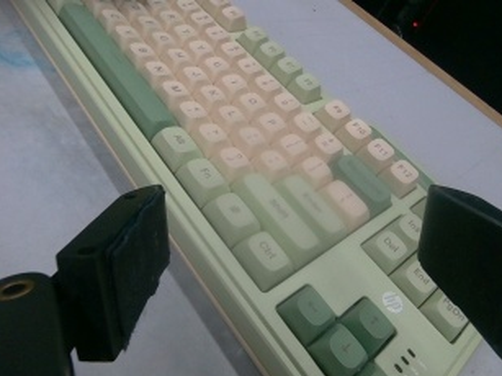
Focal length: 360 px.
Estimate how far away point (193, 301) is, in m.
0.154
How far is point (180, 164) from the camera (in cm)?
16.8
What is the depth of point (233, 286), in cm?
14.3
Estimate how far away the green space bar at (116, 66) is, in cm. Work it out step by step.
Real size: about 1.6 cm
Edge pixels: (103, 77), (126, 60)
Size in the image = sqrt((126 - 103)^2 + (77 - 60)^2) = 29 px
Distance from the camera = focal length * real size / size in the image = 360 * 1.6 / 29 = 19.9 cm
